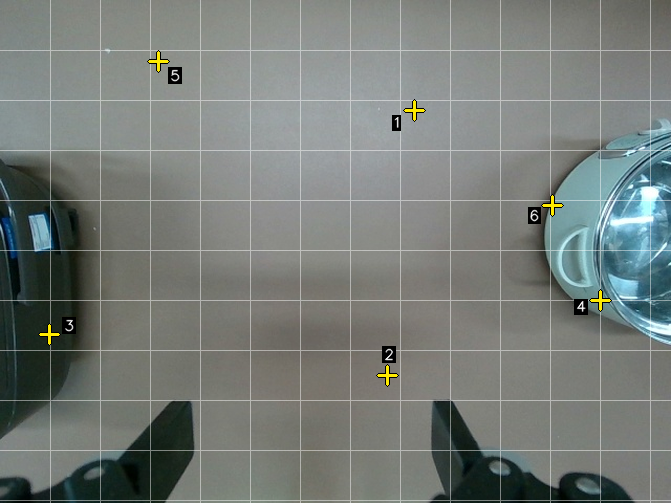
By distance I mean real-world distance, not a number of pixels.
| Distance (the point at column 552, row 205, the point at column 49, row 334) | 27 inches |
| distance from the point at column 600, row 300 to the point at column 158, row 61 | 25 inches |
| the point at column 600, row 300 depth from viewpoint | 19 inches |
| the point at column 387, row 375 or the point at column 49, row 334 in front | the point at column 49, row 334 |
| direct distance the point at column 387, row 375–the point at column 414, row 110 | 15 inches |
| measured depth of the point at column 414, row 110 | 22 inches |
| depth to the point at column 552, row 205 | 22 inches |
